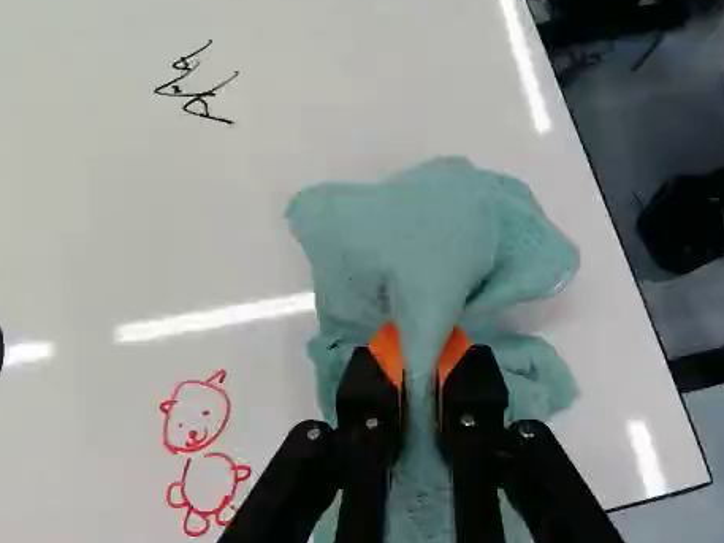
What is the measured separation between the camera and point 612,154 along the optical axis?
1.09m

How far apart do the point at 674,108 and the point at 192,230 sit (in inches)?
58.57

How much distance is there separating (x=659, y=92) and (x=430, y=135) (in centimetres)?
133.5

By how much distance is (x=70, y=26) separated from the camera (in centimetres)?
38.8

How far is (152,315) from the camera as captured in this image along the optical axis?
0.981 feet

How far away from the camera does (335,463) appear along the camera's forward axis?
122 millimetres

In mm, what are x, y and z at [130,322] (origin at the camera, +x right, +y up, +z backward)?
(-166, -37, -300)

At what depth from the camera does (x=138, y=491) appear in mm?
268

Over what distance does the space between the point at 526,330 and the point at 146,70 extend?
39.0cm

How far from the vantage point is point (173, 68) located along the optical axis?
357 mm

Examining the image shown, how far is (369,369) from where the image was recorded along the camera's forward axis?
0.13 m

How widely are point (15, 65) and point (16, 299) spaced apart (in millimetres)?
229

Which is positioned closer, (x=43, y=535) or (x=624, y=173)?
(x=43, y=535)

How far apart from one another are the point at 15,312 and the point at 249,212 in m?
0.19

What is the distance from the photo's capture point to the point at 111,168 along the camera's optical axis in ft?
1.11

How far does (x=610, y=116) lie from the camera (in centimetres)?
112.7

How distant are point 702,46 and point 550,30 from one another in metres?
0.55

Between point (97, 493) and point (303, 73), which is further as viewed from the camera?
point (303, 73)

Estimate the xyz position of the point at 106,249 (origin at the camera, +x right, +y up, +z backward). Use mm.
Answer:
(-193, 17, -319)

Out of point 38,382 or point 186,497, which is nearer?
point 186,497

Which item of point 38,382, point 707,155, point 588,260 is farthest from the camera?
point 707,155

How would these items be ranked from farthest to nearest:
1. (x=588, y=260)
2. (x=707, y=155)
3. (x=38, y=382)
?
(x=707, y=155) → (x=38, y=382) → (x=588, y=260)

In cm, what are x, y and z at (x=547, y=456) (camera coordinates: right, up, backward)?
(5.6, -5.6, -10.7)
